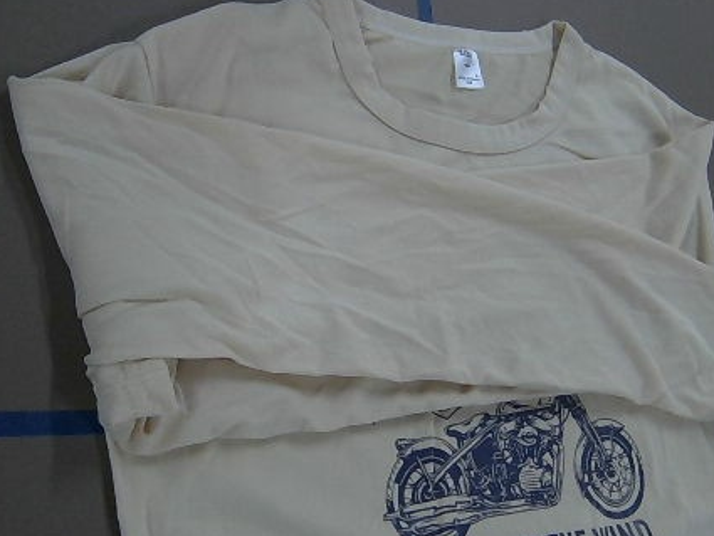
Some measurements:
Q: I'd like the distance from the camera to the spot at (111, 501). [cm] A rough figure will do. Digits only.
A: 32
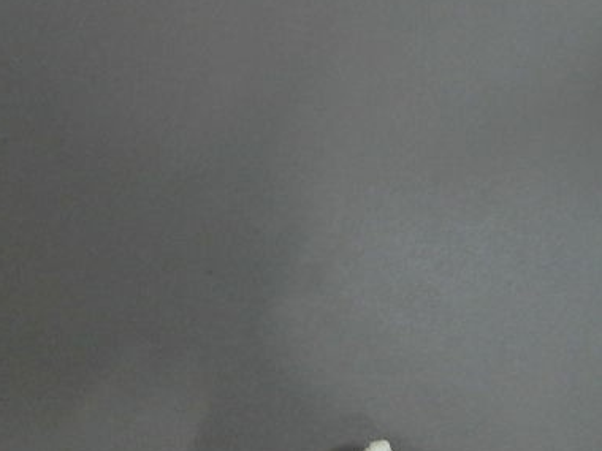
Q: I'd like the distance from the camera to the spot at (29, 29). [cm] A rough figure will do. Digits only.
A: 20
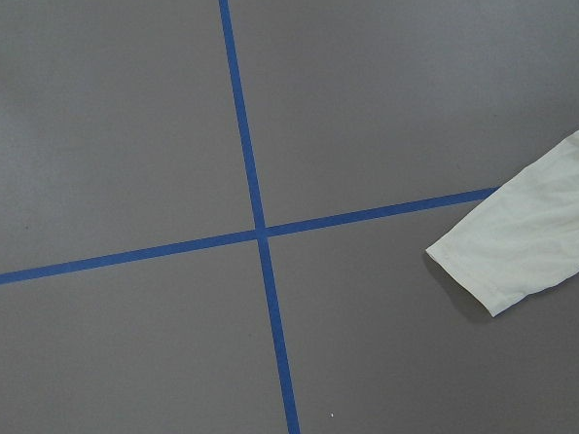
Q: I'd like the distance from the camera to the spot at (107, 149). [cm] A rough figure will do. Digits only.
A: 47
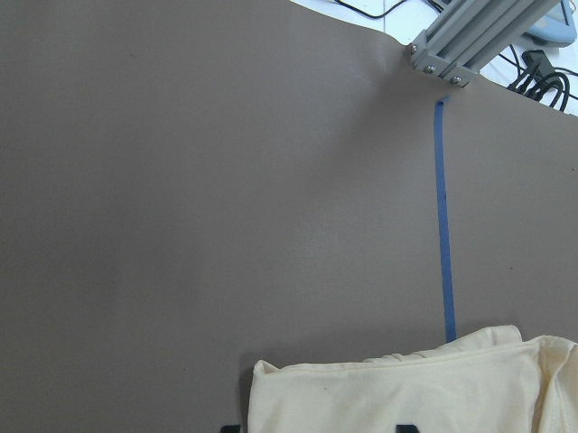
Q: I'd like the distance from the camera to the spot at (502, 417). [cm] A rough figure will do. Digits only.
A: 32
